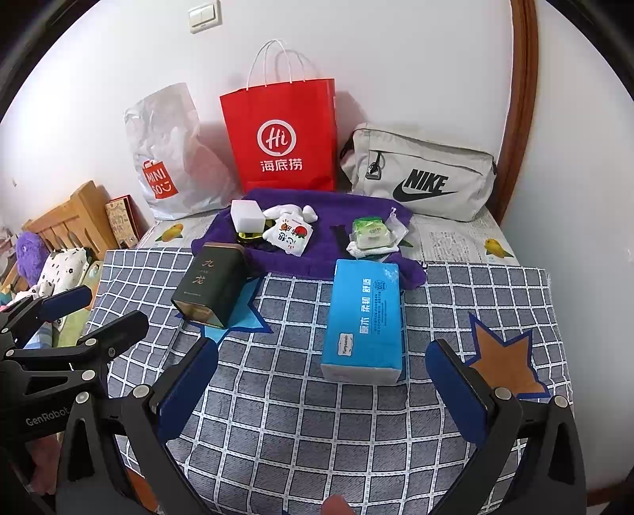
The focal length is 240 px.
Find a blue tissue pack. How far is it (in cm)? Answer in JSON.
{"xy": [361, 340], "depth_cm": 25.3}
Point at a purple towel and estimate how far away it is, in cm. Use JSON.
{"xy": [335, 210], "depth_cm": 50.7}
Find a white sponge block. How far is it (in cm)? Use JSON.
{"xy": [247, 217], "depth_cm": 40.4}
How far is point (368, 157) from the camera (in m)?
0.475
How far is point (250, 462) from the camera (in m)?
0.208
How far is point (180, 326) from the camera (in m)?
0.330
